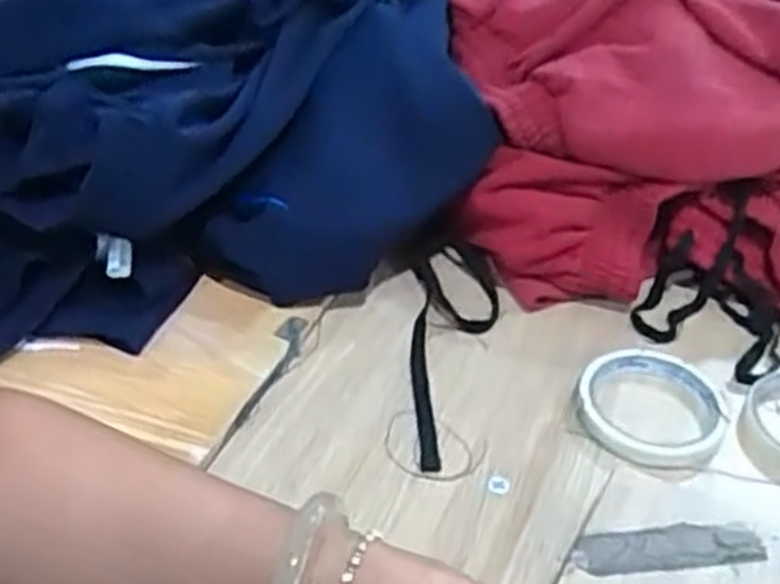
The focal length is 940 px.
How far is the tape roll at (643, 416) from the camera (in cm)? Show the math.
Endpoints: (575, 410), (726, 410)
Physical size: about 9.9 cm
Size in the image = 726 - 575 = 151 px
Distance = focal length * physical size / size in the image = 940 * 9.9 / 151 = 61.6 cm
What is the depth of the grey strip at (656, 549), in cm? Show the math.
Endpoints: (569, 558), (760, 538)
Physical size: about 9.9 cm
Size in the image = sqrt((760 - 569)^2 + (558 - 538)^2) = 192 px
Distance = focal length * physical size / size in the image = 940 * 9.9 / 192 = 48.5 cm
